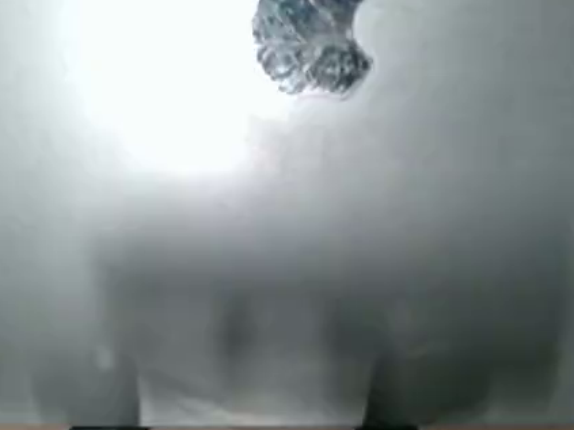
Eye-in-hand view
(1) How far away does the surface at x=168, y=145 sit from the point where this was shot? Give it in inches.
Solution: Looks like 5.0 inches.
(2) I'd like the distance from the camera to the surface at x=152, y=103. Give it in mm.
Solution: Looks like 125 millimeters.
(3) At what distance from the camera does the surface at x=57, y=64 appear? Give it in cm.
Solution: 12.4 centimeters from the camera.
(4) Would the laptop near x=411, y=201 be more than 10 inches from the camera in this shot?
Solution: No.
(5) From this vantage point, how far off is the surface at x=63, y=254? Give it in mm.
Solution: The surface at x=63, y=254 sits about 132 millimeters away.
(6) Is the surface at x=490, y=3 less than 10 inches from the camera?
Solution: Yes.
